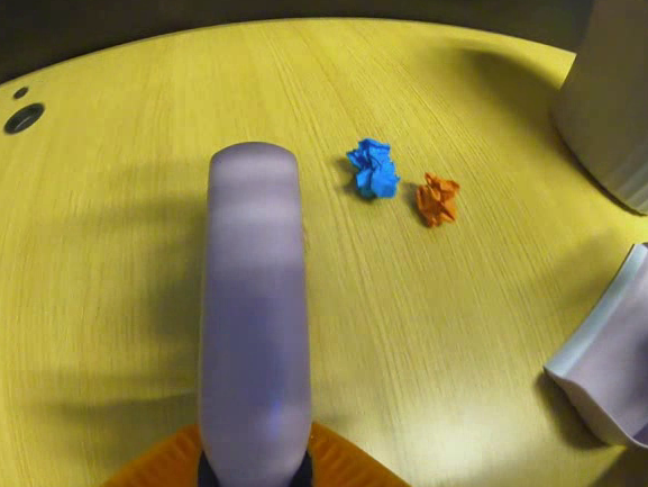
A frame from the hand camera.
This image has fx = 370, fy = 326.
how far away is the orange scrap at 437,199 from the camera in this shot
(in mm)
231
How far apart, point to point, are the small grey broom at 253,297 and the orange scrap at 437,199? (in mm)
163
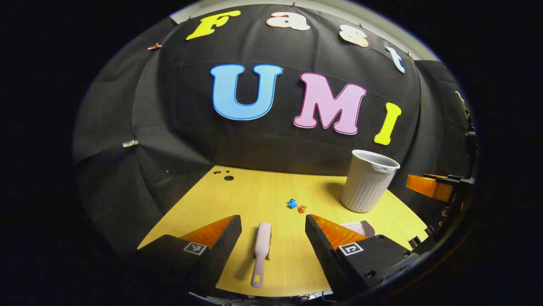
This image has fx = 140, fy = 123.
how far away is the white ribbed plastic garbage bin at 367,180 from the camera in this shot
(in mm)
381
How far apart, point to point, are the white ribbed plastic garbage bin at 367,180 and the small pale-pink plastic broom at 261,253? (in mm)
417
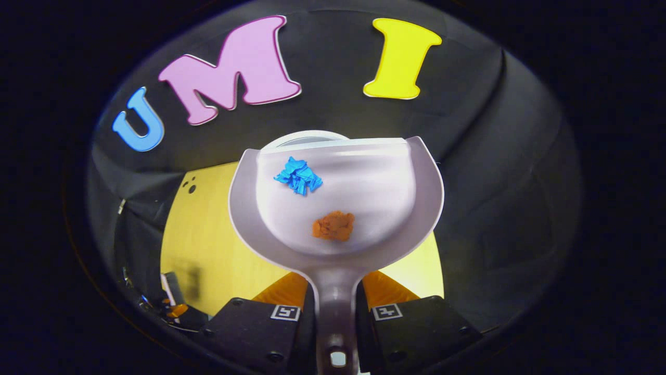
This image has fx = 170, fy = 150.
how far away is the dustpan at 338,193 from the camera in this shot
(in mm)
163
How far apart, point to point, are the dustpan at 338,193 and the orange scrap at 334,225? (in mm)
36
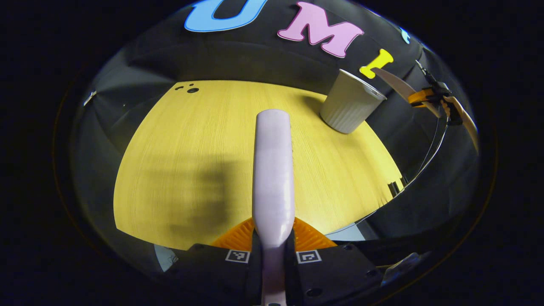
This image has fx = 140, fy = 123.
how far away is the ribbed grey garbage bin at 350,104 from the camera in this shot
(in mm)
341
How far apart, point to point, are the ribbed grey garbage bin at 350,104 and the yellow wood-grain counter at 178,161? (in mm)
505
